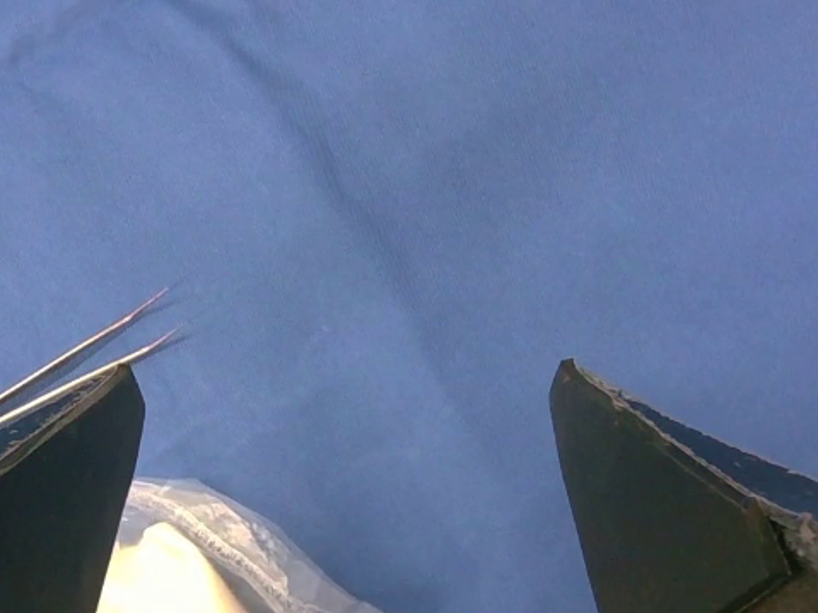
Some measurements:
lateral offset of the cloth @ (492, 132) from the gripper fingers? (Unit: mm)
44 millimetres right
camera to the cloth @ (492, 132) distance pls
(Unit: mm)
224 millimetres
